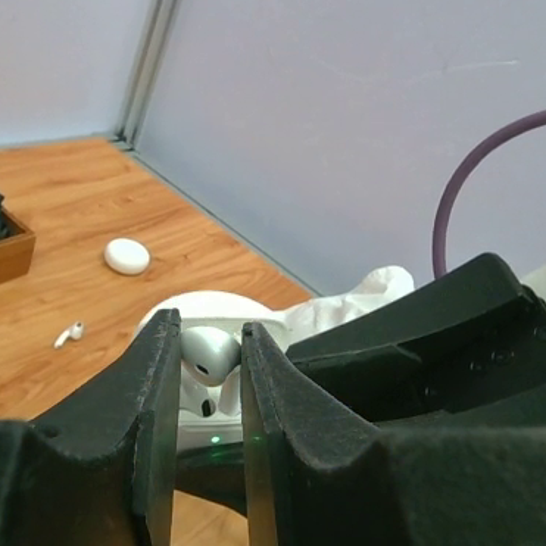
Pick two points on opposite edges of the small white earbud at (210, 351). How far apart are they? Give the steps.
Actual size ≈ 1.5 cm
Opposite edges: (210, 327), (210, 386)
Apparent size = 386 − 327 = 59 px
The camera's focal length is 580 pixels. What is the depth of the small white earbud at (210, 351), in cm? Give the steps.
Distance = focal length × actual size / apparent size = 580 × 1.5 / 59 = 14.7 cm
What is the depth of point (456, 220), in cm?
69.1
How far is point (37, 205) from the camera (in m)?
0.672
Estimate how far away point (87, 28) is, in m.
0.783
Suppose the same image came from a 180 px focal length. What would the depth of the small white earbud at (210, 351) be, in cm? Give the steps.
Distance = focal length × actual size / apparent size = 180 × 1.5 / 59 = 4.6 cm
